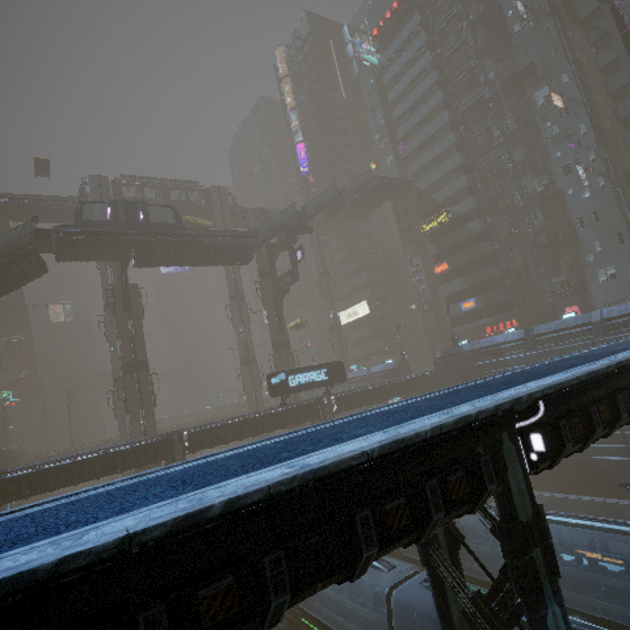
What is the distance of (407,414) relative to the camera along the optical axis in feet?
25.8

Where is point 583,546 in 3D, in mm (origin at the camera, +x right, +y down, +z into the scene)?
(12125, 10396, 18204)

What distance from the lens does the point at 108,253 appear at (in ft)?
134

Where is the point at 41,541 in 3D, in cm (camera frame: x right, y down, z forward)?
(-257, 214, 427)

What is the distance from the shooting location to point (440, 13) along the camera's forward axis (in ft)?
180

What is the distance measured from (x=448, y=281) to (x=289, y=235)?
22.5 meters

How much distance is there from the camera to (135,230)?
129 ft

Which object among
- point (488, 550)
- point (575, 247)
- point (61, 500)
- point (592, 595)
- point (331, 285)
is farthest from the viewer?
point (331, 285)

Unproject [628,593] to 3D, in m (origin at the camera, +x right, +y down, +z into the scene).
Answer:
(13.22, 11.71, 16.92)

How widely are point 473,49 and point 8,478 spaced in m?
60.8

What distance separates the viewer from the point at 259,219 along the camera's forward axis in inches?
2099

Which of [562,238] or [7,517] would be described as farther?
[562,238]

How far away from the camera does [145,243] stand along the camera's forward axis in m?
40.3

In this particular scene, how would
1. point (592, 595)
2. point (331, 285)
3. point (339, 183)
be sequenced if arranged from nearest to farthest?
point (592, 595) → point (331, 285) → point (339, 183)

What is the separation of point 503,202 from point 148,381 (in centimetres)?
4481

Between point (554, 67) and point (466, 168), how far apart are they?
13646 mm

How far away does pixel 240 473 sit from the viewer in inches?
218

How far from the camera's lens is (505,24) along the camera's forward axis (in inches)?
1972

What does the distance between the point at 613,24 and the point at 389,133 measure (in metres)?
31.8

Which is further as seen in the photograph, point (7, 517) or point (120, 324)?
point (120, 324)

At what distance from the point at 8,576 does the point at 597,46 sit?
5727cm

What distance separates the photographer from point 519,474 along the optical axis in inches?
319

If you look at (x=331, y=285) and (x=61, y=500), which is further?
(x=331, y=285)
